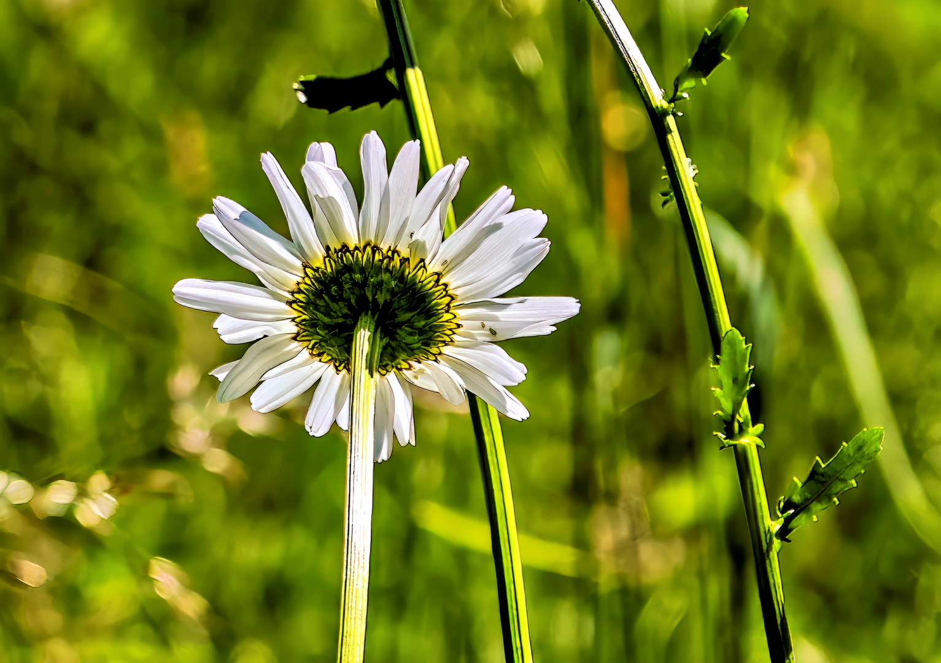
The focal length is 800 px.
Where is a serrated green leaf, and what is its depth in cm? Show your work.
Position in the image: (827, 482)
Edges: (774, 532), (882, 430)
Size in the image = √((882 - 774)² + (532 - 430)²) = 149 px
Actual size ≈ 1.6 cm
Distance from the camera = focal length × actual size / size in the image = 800 × 1.6 / 149 = 8.6 cm
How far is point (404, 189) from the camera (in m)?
0.090
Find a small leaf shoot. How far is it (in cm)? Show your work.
Position in the image: (736, 391)
Edges: (731, 328), (739, 443)
Size in the image = √((739 - 731)² + (443 - 328)²) = 115 px
Actual size ≈ 1.2 cm
Distance from the camera = focal length × actual size / size in the image = 800 × 1.2 / 115 = 8.3 cm
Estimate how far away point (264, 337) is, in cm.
9.9
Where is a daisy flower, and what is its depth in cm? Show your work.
Position in the image: (376, 284)
Edges: (173, 290), (577, 301)
Size in the image = √((577 - 173)² + (301 - 290)²) = 404 px
Actual size ≈ 4.9 cm
Distance from the camera = focal length × actual size / size in the image = 800 × 4.9 / 404 = 9.7 cm
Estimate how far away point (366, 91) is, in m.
0.091
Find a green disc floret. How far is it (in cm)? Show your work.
Position in the image: (379, 297)
Edges: (291, 295), (455, 318)
Size in the image = √((455 - 291)² + (318 - 295)²) = 166 px
Actual size ≈ 2.0 cm
Distance from the camera = focal length × actual size / size in the image = 800 × 2.0 / 166 = 9.6 cm
